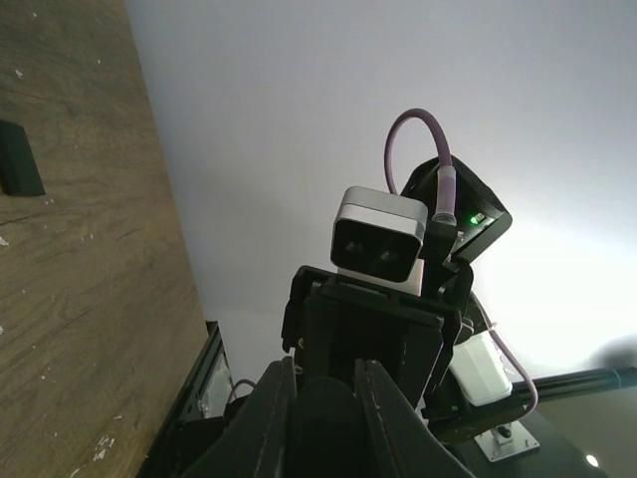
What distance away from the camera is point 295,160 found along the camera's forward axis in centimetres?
75.1

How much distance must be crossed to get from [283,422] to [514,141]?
32.74 inches

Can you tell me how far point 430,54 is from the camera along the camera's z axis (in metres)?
0.720

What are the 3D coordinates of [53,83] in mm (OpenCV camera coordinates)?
(-285, -168, 407)

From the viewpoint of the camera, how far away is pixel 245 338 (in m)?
0.831

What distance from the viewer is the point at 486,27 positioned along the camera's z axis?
0.715 metres

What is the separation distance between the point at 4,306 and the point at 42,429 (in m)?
0.104

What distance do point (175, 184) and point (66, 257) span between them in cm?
38.6

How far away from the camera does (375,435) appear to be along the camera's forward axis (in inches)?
2.57

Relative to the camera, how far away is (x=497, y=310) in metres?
0.856

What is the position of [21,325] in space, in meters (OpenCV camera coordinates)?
(-0.242, 0.066, 0.310)

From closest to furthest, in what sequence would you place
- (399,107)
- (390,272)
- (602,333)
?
(390,272)
(399,107)
(602,333)

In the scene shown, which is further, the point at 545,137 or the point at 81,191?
the point at 545,137

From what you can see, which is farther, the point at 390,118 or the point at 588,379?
the point at 588,379

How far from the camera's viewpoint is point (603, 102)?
2.491ft

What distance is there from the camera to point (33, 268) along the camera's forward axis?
33.3cm

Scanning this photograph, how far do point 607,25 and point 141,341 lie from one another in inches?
37.96

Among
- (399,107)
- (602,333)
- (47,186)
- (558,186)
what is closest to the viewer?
(47,186)

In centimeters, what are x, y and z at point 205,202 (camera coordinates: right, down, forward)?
(-22.7, -7.7, 75.6)

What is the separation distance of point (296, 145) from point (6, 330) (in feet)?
1.802

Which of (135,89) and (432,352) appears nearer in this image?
(432,352)

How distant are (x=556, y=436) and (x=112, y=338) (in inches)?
37.95

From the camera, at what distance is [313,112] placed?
73.1 centimetres
